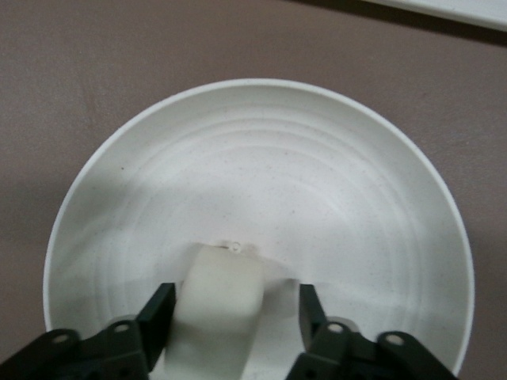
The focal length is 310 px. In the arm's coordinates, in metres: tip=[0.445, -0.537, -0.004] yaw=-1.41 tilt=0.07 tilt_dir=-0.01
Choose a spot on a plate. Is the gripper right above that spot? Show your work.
Plate: pixel (282, 168)
Spot straight below the gripper: (236, 309)
Gap right in the image ≈ 0.025 m
Gap up in the image ≈ 0.075 m
Image right, in the arm's axes = (cos(yaw), sin(yaw)) = (cos(-1.41), sin(-1.41)) = (0.160, -0.987)
Image up, in the arm's axes = (-sin(yaw), cos(yaw)) = (0.987, 0.160)
Move = gap right × image right + gap up × image up = 0.025 × (0.160, -0.987) + 0.075 × (0.987, 0.160) = (0.078, -0.013) m
Goal = tip + move = (0.445, -0.537) + (0.078, -0.013) = (0.523, -0.550) m
Distance to move = √(0.078² + (-0.013)²) = 0.079 m
Lined up (within 0.02 m)? 0.079 ≥ 0.02, so no
